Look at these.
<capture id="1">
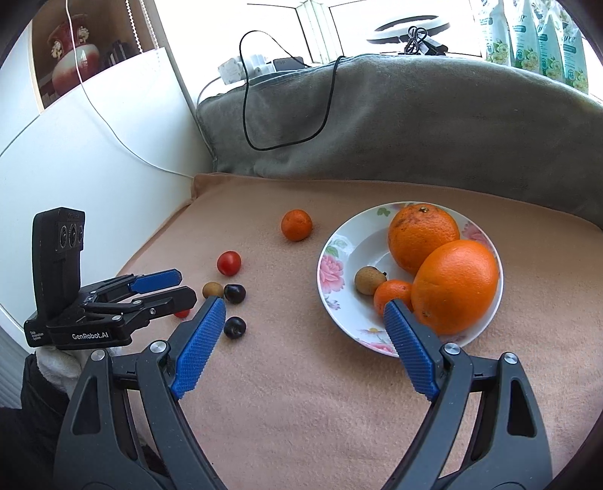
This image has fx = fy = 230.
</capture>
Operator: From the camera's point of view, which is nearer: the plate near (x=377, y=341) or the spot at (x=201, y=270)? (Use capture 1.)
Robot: The plate near (x=377, y=341) sits closer.
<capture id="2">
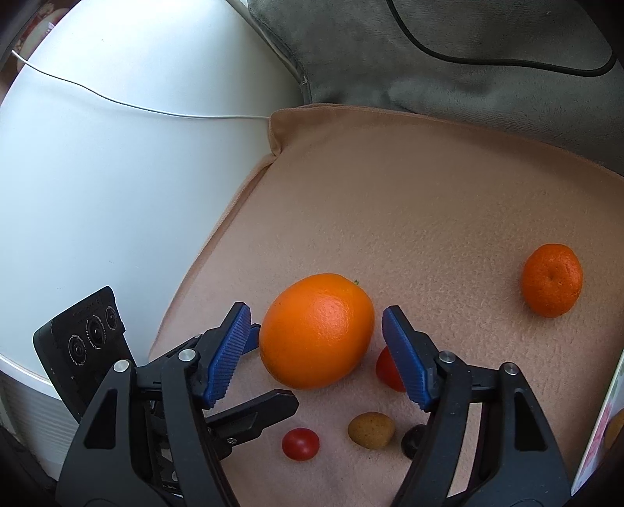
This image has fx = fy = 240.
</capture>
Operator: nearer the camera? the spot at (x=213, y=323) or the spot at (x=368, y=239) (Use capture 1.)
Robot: The closer one is the spot at (x=213, y=323).
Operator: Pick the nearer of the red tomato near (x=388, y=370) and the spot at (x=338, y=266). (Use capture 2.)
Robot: The red tomato near (x=388, y=370) is closer to the camera.
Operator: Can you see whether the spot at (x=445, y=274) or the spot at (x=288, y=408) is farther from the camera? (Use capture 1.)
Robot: Looks like the spot at (x=288, y=408).
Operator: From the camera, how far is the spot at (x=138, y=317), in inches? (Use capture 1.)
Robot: Looks like 4.9 inches.
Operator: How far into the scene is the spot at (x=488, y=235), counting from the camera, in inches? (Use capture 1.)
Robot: It's roughly 8.2 inches from the lens.
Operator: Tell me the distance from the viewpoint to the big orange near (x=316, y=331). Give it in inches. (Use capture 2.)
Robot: Depth: 4.4 inches.
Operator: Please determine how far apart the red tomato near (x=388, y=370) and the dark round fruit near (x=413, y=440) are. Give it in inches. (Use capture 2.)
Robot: Looks like 1.8 inches.
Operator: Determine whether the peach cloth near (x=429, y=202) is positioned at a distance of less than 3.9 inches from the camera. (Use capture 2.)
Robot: Nope.
